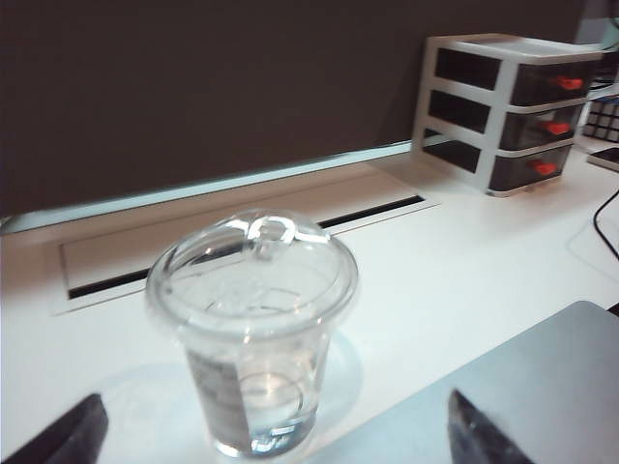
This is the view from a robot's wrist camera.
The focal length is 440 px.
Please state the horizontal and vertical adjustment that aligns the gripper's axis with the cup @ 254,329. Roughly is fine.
2 centimetres to the left and 4 centimetres down

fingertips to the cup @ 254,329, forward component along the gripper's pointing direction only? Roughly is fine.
7 centimetres

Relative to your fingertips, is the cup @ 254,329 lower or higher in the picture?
higher

